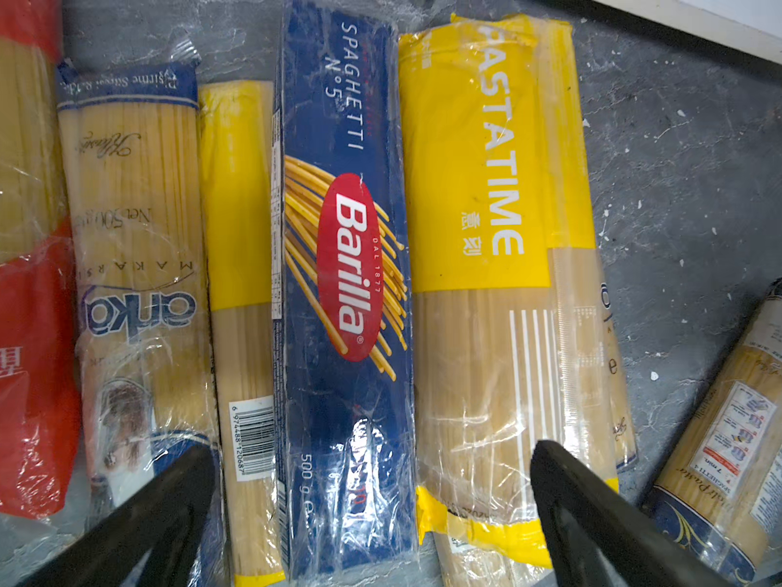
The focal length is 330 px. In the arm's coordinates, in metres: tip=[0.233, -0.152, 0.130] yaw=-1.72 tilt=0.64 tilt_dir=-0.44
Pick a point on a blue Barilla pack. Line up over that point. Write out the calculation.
Blue Barilla pack: at (343, 386)
Spot straight below the gripper: (346, 419)
Gap right in the image: about -0.001 m
Gap up in the image: about 0.014 m
Image right, in the arm's axes = (cos(yaw), sin(yaw)) = (cos(-1.72), sin(-1.72)) = (-0.149, -0.989)
Image up, in the arm's axes = (-sin(yaw), cos(yaw)) = (0.989, -0.149)
Move = gap right * image right + gap up * image up = -0.001 * (-0.149, -0.989) + 0.014 * (0.989, -0.149) = (0.014, -0.001) m
Target = tip + move = (0.233, -0.152) + (0.014, -0.001) = (0.247, -0.153) m
Length of the move = sqrt(0.014^2 + (-0.001)^2) = 0.014 m
Lined up before moving (within 0.02 m)? 0.014 < 0.02, so yes
